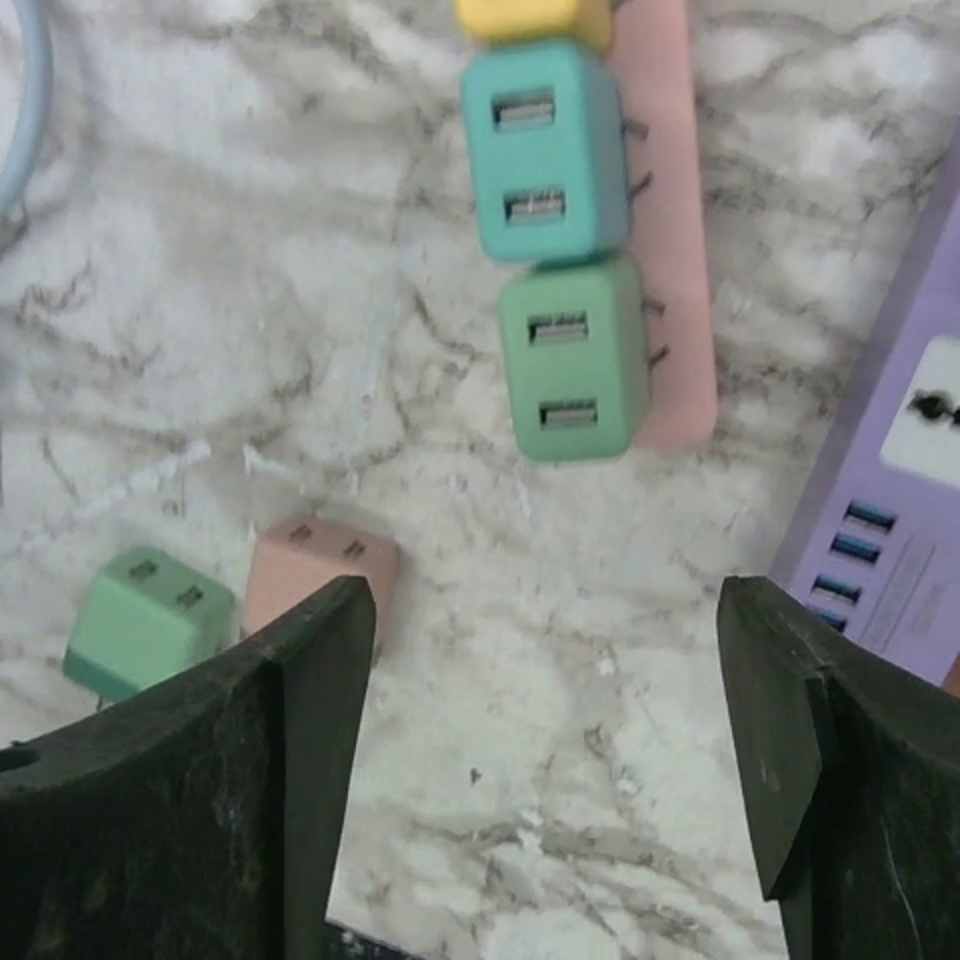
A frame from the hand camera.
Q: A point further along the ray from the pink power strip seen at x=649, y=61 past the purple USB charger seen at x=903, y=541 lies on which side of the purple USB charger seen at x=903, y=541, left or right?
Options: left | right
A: right
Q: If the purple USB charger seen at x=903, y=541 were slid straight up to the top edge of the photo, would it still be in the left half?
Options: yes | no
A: no
